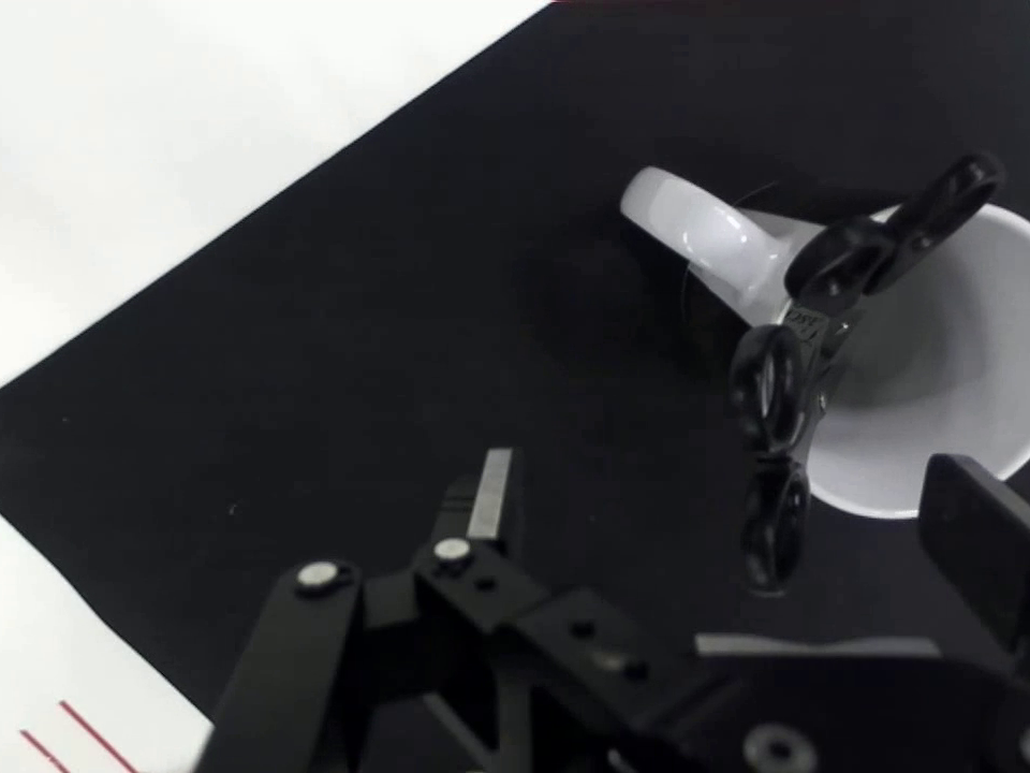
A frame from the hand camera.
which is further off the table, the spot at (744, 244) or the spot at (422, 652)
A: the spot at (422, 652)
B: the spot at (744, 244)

A

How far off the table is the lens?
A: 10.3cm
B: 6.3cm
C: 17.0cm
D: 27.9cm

D

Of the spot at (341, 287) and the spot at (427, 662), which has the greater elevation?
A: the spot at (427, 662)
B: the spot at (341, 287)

A

